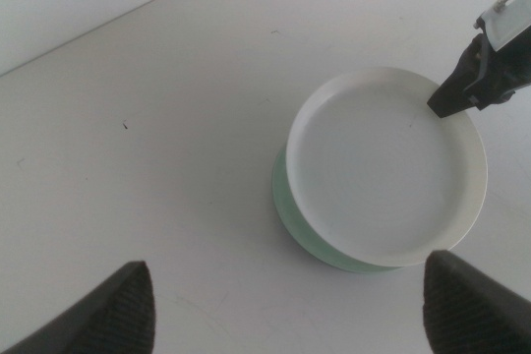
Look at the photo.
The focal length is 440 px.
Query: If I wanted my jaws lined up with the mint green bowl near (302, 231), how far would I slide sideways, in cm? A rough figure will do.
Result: 2 centimeters right
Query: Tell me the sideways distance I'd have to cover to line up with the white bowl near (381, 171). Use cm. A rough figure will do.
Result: 9 centimeters right
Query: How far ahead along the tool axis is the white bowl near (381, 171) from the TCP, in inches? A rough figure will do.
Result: ~11 inches
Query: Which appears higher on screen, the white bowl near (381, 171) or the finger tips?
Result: The white bowl near (381, 171)
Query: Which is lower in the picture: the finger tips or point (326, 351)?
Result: Point (326, 351)
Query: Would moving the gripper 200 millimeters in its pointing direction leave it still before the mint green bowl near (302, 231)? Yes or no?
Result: Yes
